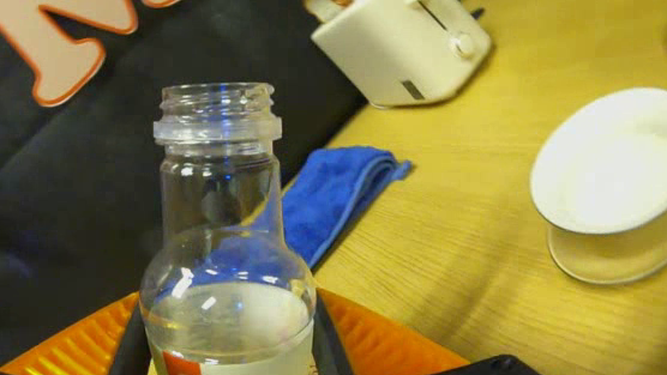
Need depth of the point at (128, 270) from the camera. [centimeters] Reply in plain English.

The point at (128, 270) is at a depth of 50.2 cm.

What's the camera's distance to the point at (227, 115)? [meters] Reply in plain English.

In camera coordinates, the point at (227, 115) has a depth of 0.098 m.

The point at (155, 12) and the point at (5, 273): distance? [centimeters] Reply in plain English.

The actual distance between the point at (155, 12) and the point at (5, 273) is close to 51.2 cm.

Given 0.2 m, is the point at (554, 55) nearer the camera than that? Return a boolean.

false

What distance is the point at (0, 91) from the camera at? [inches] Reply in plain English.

The point at (0, 91) appears at a camera distance of 13.9 in.

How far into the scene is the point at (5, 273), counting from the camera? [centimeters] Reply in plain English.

The point at (5, 273) has a depth from the camera of 41.5 cm.

